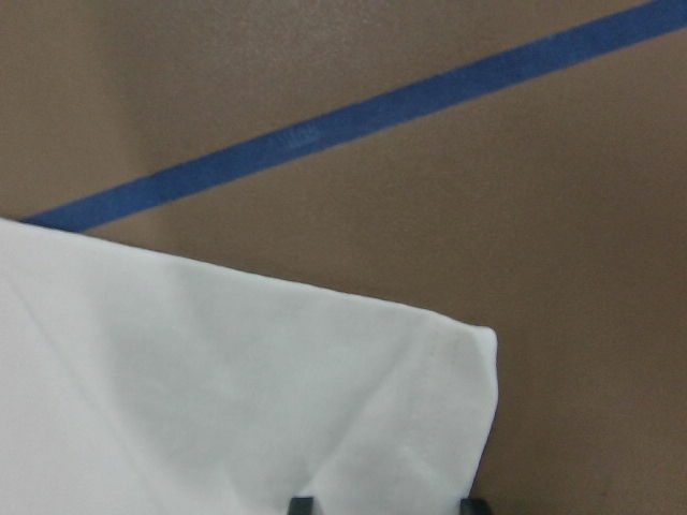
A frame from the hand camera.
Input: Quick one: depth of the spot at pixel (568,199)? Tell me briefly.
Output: The spot at pixel (568,199) is at a depth of 14.7cm.
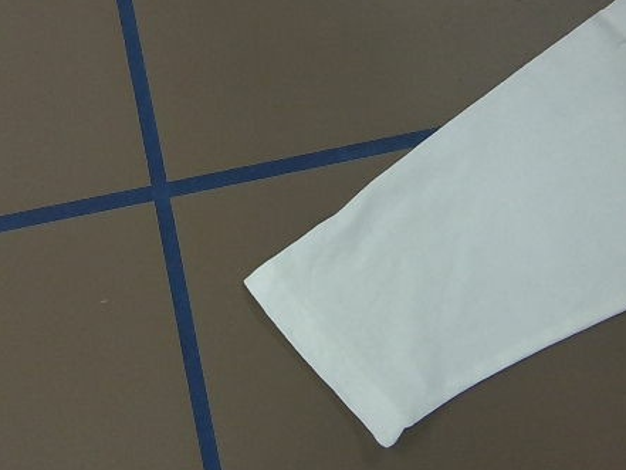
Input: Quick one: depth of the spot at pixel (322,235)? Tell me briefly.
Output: The spot at pixel (322,235) is at a depth of 41.0cm.
